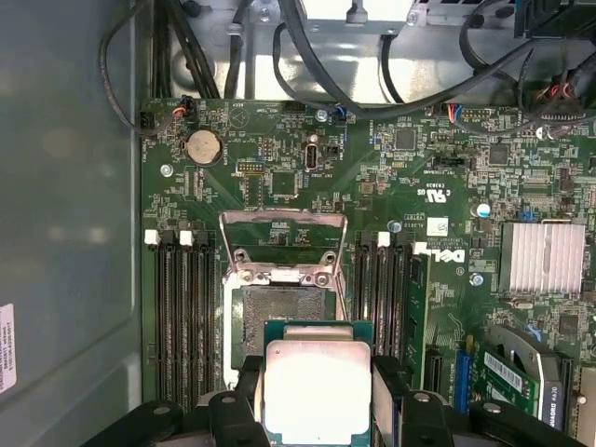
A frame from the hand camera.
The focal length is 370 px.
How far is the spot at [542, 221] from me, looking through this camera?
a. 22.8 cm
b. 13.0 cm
a. 22.8 cm
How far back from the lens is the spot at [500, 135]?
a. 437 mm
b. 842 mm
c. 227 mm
c. 227 mm
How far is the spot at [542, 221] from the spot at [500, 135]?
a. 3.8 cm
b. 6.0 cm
b. 6.0 cm
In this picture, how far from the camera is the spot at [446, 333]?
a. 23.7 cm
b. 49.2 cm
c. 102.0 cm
a. 23.7 cm
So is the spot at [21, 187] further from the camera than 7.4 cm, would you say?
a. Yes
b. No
a. Yes
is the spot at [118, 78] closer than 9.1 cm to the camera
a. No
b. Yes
a. No
